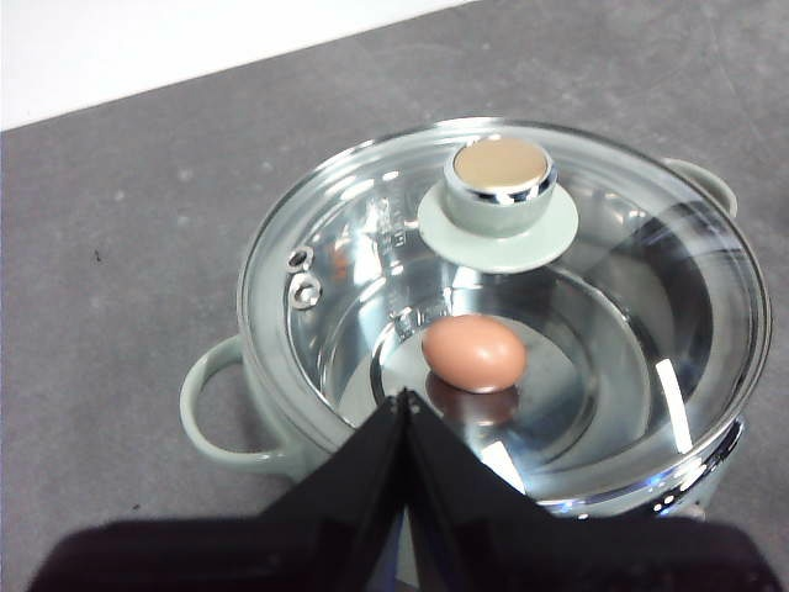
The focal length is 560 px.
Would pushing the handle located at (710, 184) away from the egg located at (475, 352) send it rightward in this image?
yes
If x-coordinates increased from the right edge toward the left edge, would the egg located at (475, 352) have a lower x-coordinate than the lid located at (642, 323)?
no
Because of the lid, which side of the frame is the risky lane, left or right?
right
